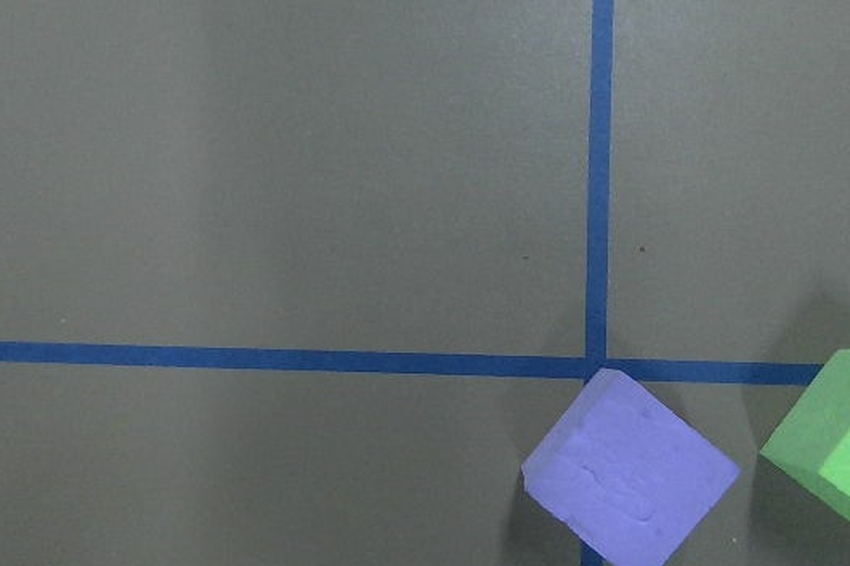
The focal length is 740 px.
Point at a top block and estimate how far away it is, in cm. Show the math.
Position in the image: (623, 470)
Endpoints: (576, 532), (674, 415)
Span in pixels = √((674 − 576)² + (532 − 415)²) = 153 px
Physical span ≈ 5.9 cm
Depth = focal length × physical span ÷ span in pixels = 740 × 5.9 ÷ 153 = 28.5 cm
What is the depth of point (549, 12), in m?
0.363
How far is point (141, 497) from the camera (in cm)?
36.0
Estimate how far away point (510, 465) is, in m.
0.349
